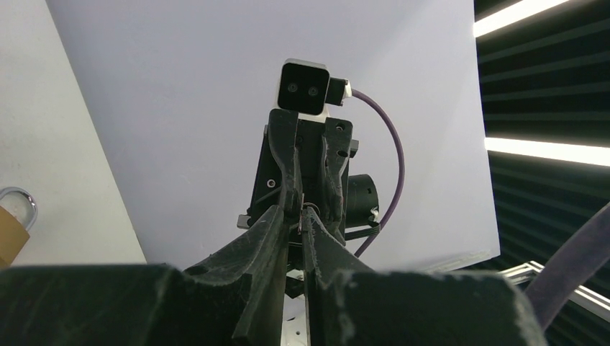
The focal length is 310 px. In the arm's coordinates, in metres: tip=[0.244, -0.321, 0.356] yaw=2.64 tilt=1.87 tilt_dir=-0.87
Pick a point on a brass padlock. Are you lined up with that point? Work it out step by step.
Brass padlock: pixel (14, 231)
Where the gripper would land if it went straight down: left of the image
Gap right in the image: about -0.131 m (measured parallel to the ground, though from here the point appears right of the landing spot)
Gap up in the image: about 0.219 m
Image right, in the arm's axes = (cos(yaw), sin(yaw)) = (cos(2.64), sin(2.64)) = (-0.877, 0.481)
Image up, in the arm's axes = (-sin(yaw), cos(yaw)) = (-0.481, -0.877)
Move = gap right * image right + gap up * image up = -0.131 * (-0.877, 0.481) + 0.219 * (-0.481, -0.877) = (0.010, -0.255) m
Target = tip + move = (0.244, -0.321) + (0.010, -0.255) = (0.254, -0.576) m
Distance to move = sqrt(0.010^2 + (-0.255)^2) = 0.255 m
Lined up (within 0.02 m)? 0.255 >= 0.02, so no
